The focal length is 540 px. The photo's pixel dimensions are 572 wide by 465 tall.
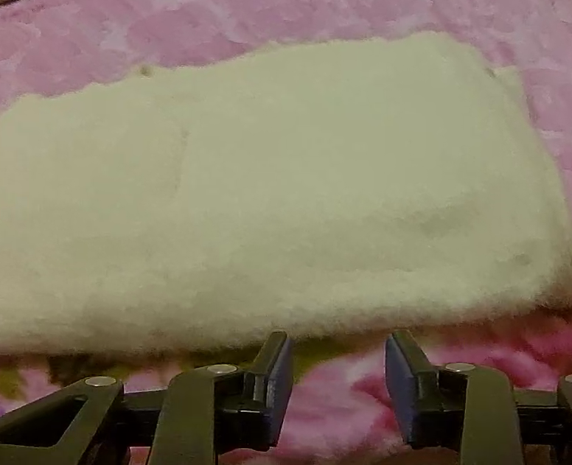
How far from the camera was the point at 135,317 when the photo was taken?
0.262m

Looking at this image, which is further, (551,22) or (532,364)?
(551,22)

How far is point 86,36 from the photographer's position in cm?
64.0

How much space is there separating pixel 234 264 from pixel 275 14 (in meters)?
0.419

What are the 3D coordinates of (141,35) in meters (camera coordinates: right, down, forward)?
(-0.179, -0.235, 0.611)

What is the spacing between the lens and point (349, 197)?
0.282 meters

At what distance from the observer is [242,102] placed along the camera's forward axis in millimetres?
390

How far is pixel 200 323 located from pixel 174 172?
0.110 m

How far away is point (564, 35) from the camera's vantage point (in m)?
0.457

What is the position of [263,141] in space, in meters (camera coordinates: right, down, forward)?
(-0.015, -0.057, 0.340)

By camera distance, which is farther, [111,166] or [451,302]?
[111,166]

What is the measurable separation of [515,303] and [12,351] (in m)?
0.270

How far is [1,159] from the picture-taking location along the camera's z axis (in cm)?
38.2

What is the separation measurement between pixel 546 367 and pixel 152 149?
26.8 cm

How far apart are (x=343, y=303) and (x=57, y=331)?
151 millimetres

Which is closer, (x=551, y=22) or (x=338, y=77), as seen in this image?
(x=338, y=77)

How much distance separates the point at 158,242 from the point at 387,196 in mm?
123

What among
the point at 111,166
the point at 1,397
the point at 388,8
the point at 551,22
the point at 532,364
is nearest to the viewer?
the point at 532,364

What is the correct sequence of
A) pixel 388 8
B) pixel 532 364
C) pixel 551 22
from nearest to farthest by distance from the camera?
pixel 532 364 < pixel 551 22 < pixel 388 8

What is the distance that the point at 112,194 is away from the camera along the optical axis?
1.056 feet

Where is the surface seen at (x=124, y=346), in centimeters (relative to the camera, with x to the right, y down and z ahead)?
(-8.2, 5.8, 26.4)

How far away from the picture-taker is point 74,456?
6.5 cm

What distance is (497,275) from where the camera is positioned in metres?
0.243
